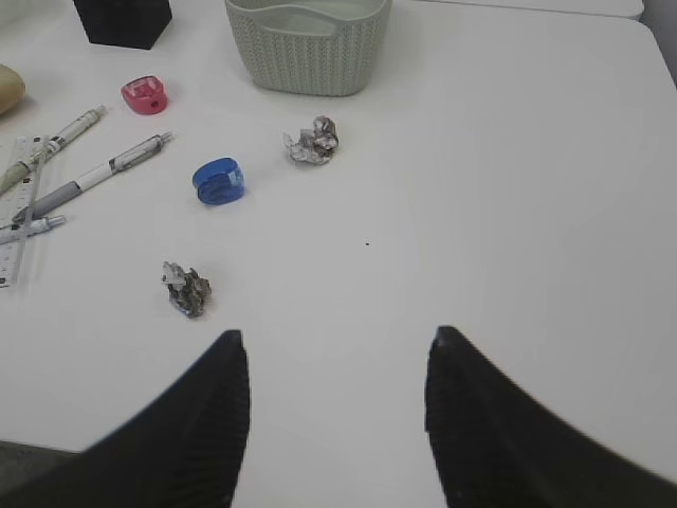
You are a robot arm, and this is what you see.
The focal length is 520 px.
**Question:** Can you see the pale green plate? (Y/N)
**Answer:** N

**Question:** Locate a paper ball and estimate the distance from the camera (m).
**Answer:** [187, 289], 0.369 m

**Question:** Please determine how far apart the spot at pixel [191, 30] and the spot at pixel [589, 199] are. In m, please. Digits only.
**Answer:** 0.471

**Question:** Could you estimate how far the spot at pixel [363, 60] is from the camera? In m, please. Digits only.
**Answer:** 0.500

